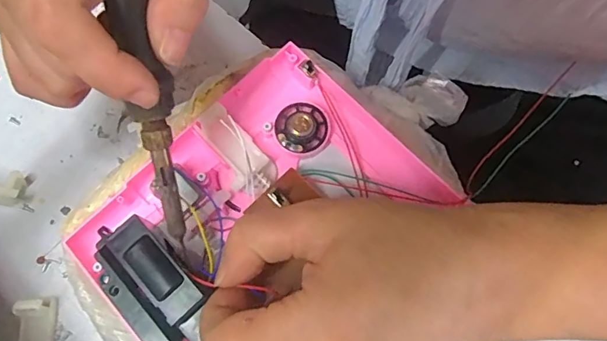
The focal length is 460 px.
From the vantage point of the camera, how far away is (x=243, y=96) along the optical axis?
25.5 cm

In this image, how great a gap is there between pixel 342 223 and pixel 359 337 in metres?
0.044

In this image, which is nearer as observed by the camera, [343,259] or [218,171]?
[343,259]

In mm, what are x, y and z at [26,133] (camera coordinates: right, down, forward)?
(-180, -24, 282)

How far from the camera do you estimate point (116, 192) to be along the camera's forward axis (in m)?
0.234

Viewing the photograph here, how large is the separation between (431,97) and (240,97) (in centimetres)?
10.6

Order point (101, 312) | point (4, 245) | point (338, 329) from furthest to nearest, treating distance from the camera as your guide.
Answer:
point (4, 245) > point (101, 312) > point (338, 329)

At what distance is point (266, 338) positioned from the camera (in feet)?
0.508

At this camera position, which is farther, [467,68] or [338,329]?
[467,68]

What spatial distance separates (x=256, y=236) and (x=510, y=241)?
9.5cm

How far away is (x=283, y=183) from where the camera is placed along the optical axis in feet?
0.787

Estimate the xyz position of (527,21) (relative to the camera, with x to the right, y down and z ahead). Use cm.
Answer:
(10.8, -7.3, 24.1)

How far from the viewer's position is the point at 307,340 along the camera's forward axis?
14.9cm

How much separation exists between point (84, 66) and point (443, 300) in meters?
0.149

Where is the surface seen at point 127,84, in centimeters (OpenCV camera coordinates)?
(-6.2, -3.0, 15.7)

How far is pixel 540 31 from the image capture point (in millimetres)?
243

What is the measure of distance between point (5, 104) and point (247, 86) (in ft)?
0.554

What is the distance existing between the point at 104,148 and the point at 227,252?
0.141m

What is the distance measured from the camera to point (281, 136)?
0.823ft

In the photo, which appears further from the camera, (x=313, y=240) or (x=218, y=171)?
(x=218, y=171)

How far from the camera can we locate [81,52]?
14.6 centimetres

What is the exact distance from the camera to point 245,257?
0.187 m

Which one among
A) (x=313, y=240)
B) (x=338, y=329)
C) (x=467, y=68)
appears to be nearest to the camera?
(x=338, y=329)
